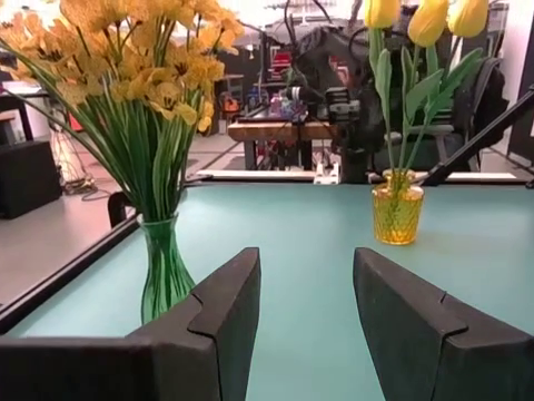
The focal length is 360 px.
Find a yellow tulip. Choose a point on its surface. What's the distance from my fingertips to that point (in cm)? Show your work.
Where the fingertips would meet: at (311, 267), depth ≈ 11.0 cm
Yellow tulip: at (465, 22), depth ≈ 36.1 cm
Ahead = object depth - fingertip depth = 36.1 - 11.0 = 25.1 cm
Right of the fingertips ≈ 18.0 cm
Down from the fingertips ≈ -20.2 cm
Total distance = sqrt(ahead^2 + right^2 + down^2) = sqrt(25.1^2 + 18.0^2 + (-20.2)^2) = 36.9 cm
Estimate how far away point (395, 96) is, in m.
0.484
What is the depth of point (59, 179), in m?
3.536
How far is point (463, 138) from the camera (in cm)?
206.1
